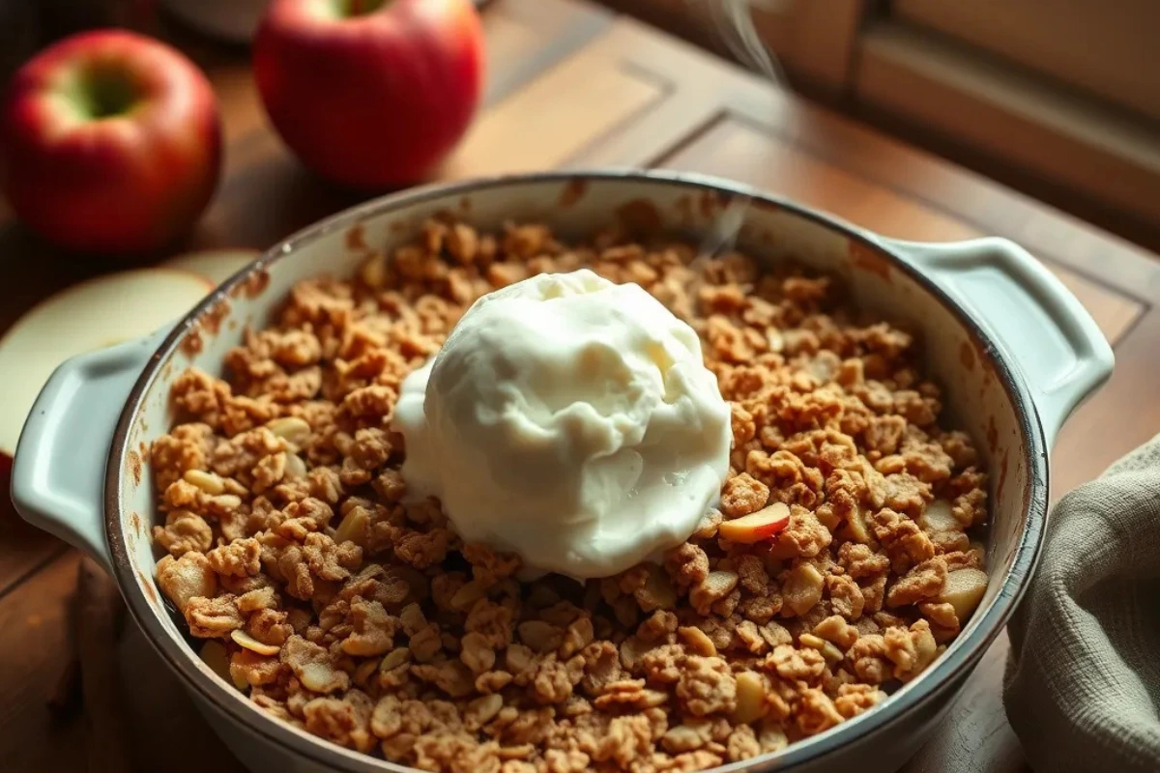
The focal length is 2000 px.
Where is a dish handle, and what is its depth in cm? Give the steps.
Location: (76, 443)
Edge pixels: (51, 533), (104, 350)
Span in pixels = sqrt((104 - 51)**2 + (533 - 350)**2) = 191 px
Real span ~ 4.2 cm
Distance = focal length * real span / span in pixels = 2000 * 4.2 / 191 = 44.0 cm
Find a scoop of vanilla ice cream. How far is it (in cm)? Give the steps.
Location: (568, 425)
Edge pixels: (399, 397), (729, 451)
Span in pixels = sqrt((729 - 399)**2 + (451 - 397)**2) = 334 px
Real span ~ 7.2 cm
Distance = focal length * real span / span in pixels = 2000 * 7.2 / 334 = 43.1 cm
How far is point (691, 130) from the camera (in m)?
0.61
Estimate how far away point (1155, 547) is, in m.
0.44
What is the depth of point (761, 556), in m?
0.44
